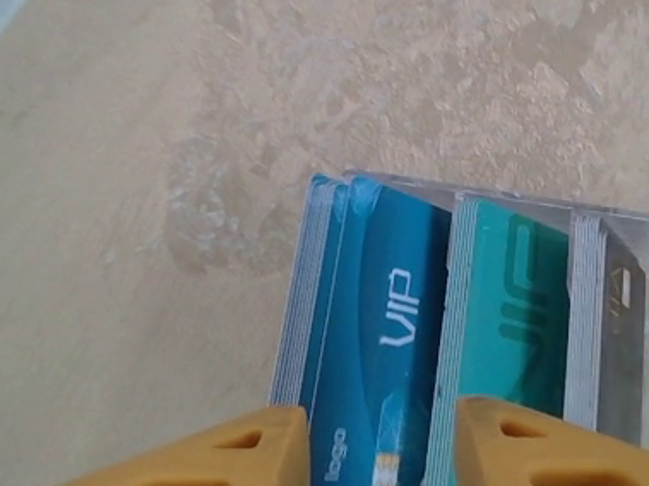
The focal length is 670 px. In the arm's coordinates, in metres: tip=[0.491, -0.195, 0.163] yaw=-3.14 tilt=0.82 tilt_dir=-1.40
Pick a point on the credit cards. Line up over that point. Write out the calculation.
Credit cards: pixel (387, 325)
Going straight down, the gripper lands at: (432, 428)
Offset right in the image ≈ -0.011 m
Offset up in the image ≈ 0.025 m
Image right, in the arm's axes = (cos(yaw), sin(yaw)) = (cos(-3.14), sin(-3.14)) = (-1.000, -0.002)
Image up, in the arm's axes = (-sin(yaw), cos(yaw)) = (0.002, -1.000)
Move = offset right × image right + offset up × image up = -0.011 × (-1.000, -0.002) + 0.025 × (0.002, -1.000) = (0.011, -0.025) m
Target = tip + move = (0.491, -0.195) + (0.011, -0.025) = (0.502, -0.220) m
Length of the move = √(0.011² + (-0.025)²) = 0.027 m
Lined up already (within 0.02 m)? 0.027 ≥ 0.02, so no
